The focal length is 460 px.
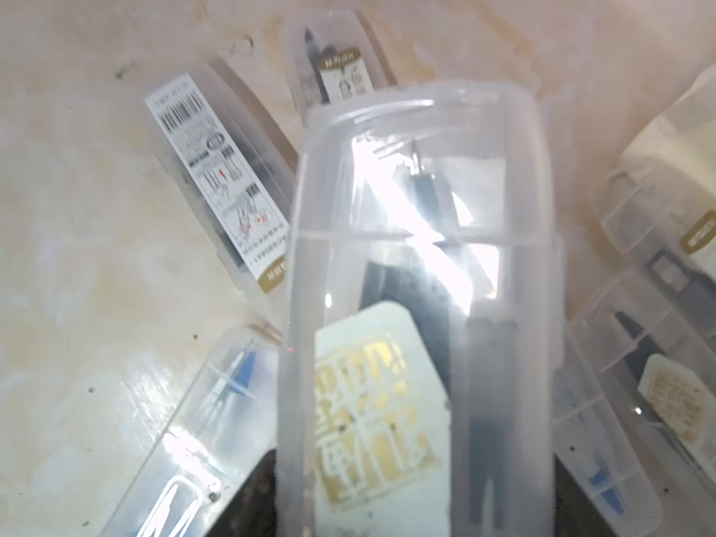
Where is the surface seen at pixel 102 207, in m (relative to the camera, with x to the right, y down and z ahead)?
(-0.123, -0.030, 0.240)

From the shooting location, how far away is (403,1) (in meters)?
0.24

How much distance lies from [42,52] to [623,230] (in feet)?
1.03

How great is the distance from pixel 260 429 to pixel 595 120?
0.690 feet

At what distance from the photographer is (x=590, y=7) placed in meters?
0.23

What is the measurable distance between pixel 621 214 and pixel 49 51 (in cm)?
31.0

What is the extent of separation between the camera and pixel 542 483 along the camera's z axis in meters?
0.07

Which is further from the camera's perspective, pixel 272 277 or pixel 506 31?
pixel 506 31

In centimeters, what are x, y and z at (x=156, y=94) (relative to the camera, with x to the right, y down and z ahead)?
(-9.6, -7.9, 22.7)

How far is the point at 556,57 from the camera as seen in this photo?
0.23m

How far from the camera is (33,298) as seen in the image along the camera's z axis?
0.770ft

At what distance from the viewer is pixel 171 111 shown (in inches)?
8.84

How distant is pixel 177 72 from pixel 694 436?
28.8cm

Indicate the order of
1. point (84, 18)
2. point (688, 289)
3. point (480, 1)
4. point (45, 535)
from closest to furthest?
point (688, 289) < point (45, 535) < point (480, 1) < point (84, 18)

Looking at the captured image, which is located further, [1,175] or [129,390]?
[1,175]

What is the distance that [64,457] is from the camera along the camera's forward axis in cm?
22.0

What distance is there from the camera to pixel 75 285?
23.4 cm

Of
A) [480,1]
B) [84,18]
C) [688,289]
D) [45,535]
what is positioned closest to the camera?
[688,289]

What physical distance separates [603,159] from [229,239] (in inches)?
7.17

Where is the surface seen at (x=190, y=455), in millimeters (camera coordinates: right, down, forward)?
(-68, 71, 210)

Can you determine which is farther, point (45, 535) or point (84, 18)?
point (84, 18)

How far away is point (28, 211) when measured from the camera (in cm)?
24.4

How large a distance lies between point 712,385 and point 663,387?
21mm
